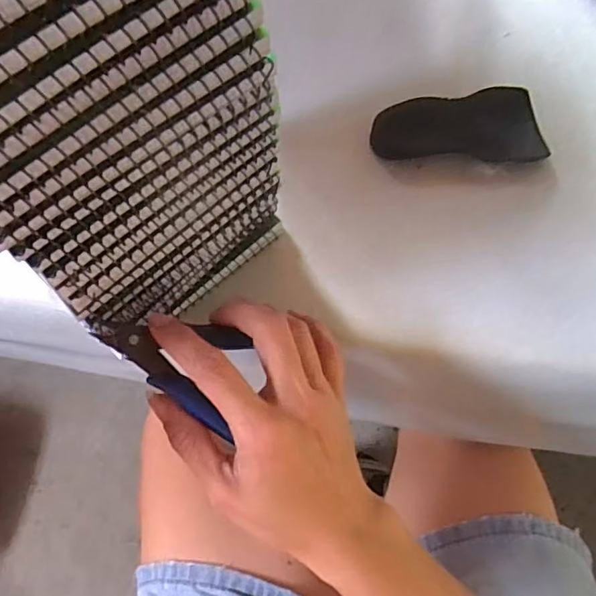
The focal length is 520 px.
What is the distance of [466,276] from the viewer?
0.34 metres

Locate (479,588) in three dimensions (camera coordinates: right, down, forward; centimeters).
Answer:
(13.2, 21.2, 38.1)

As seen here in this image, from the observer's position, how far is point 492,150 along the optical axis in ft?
1.16

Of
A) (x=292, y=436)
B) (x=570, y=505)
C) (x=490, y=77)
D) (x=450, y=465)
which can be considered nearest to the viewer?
(x=292, y=436)

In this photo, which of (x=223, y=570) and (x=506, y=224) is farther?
(x=223, y=570)

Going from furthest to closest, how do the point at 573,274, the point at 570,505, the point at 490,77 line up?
the point at 570,505, the point at 490,77, the point at 573,274

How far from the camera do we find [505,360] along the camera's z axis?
12.42 inches

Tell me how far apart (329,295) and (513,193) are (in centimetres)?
14.8

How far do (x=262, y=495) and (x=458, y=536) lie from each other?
24.7 cm

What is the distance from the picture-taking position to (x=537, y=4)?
41.1 centimetres

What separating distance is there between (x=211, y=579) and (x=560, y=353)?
30.6 cm

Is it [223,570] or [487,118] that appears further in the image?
[223,570]

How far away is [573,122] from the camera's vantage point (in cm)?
36.8

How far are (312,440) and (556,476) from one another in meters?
0.94

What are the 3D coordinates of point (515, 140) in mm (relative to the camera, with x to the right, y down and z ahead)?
(147, -107, 354)

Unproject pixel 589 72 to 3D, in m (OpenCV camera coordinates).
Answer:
(0.215, -0.166, 0.385)

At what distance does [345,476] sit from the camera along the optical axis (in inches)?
10.17

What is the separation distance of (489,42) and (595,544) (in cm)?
98.0

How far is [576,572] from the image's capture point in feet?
1.34

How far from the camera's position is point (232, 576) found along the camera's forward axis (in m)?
0.41

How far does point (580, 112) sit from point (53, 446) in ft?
3.43

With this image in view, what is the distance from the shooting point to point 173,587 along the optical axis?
40.9 centimetres

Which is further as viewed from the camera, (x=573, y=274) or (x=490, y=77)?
(x=490, y=77)
